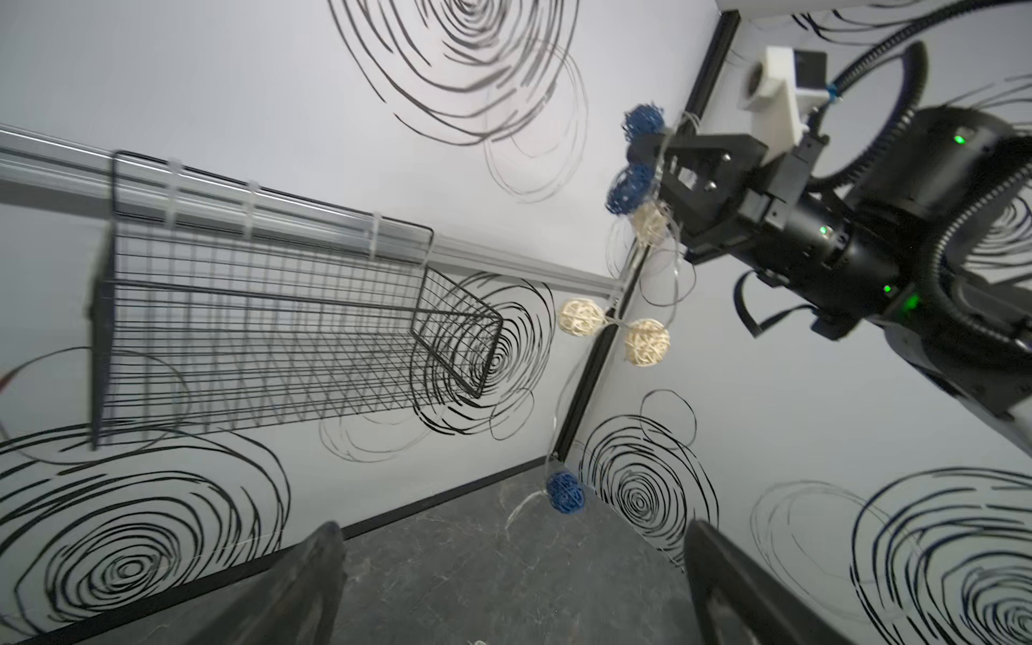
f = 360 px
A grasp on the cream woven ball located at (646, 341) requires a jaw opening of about 3.0 centimeters.
